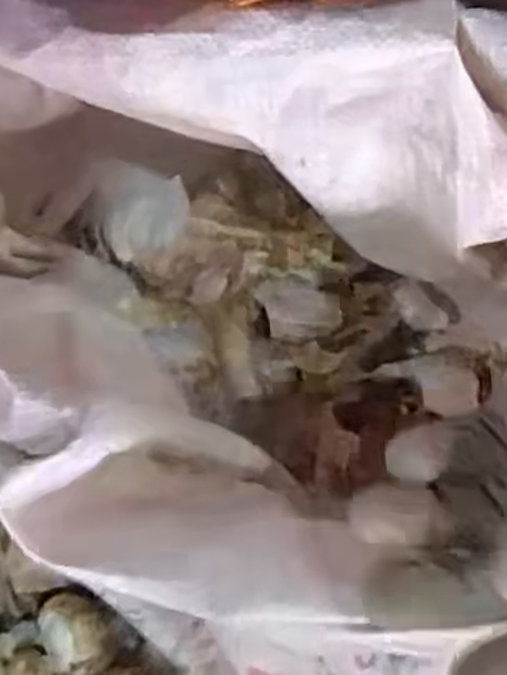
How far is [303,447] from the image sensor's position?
505 millimetres

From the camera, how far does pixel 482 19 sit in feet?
1.130

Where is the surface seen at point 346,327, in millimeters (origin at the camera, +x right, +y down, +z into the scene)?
(50, -6, 495)

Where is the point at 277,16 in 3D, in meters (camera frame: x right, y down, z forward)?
(0.009, -0.123, 0.341)

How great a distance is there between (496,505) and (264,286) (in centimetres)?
22.9

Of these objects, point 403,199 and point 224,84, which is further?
point 403,199

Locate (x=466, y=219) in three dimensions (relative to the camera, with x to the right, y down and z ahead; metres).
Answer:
(0.085, -0.048, 0.365)

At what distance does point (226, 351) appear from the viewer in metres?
0.487

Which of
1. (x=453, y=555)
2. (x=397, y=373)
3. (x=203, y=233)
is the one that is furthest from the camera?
(x=397, y=373)

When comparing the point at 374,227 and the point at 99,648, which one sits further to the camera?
the point at 99,648

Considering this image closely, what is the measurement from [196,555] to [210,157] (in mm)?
234

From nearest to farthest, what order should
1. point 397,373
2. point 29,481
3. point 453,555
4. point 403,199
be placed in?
point 453,555, point 29,481, point 403,199, point 397,373

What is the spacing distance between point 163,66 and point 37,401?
137 mm

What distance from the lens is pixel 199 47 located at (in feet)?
1.137

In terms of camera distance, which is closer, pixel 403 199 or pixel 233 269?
pixel 403 199

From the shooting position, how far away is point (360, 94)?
34.3 cm

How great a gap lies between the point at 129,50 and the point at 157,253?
125 mm

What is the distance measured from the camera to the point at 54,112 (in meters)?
0.450

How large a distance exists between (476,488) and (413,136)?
0.149 metres

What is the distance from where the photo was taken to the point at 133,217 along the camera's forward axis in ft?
1.491

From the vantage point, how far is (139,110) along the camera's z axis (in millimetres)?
375

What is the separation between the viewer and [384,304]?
53.2 cm

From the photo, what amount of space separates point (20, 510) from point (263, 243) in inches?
7.83
